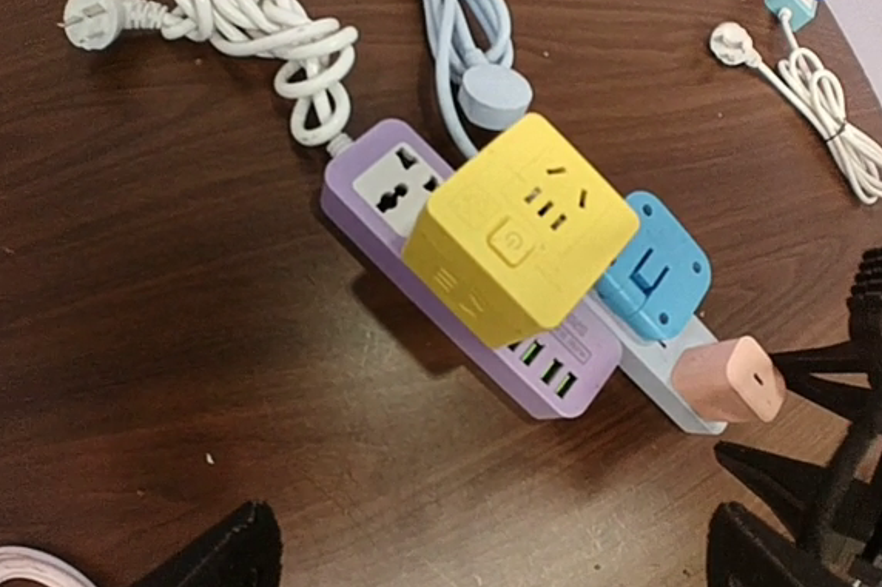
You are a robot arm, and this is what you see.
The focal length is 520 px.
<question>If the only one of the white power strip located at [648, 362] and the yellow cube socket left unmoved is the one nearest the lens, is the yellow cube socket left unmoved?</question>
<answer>Yes</answer>
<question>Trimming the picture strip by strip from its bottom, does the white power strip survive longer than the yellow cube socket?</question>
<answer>No</answer>
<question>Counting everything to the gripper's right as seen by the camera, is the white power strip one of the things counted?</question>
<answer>Yes</answer>
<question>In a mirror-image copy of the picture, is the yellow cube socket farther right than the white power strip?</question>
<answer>Yes</answer>
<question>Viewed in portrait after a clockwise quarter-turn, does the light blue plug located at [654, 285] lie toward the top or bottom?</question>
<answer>Bottom</answer>
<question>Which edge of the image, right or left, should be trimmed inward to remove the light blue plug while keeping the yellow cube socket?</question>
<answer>Right</answer>
